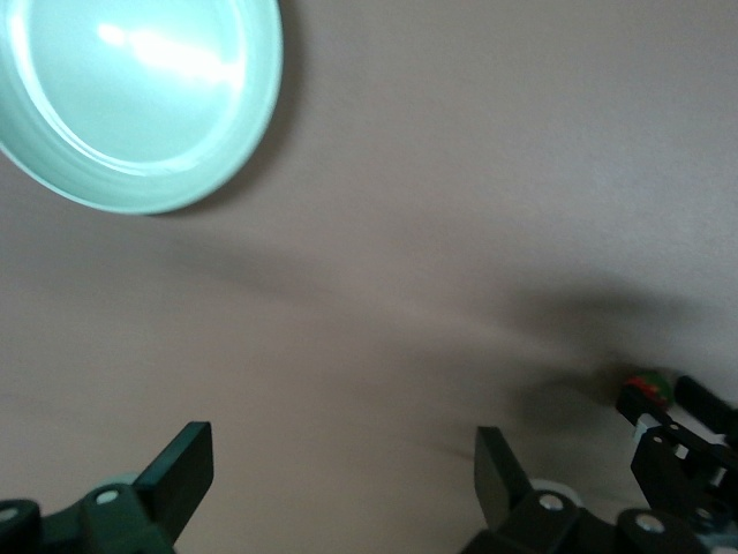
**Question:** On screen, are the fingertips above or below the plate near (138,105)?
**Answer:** Below.

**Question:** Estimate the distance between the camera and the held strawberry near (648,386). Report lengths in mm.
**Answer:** 304 millimetres.

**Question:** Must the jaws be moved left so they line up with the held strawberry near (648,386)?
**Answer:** No.

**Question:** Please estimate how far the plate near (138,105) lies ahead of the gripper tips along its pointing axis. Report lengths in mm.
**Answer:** 132 millimetres.

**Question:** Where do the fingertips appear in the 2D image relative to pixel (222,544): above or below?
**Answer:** Above.

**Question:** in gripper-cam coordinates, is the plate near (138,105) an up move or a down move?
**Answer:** Up.

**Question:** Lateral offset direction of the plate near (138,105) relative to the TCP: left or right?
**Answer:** Left.

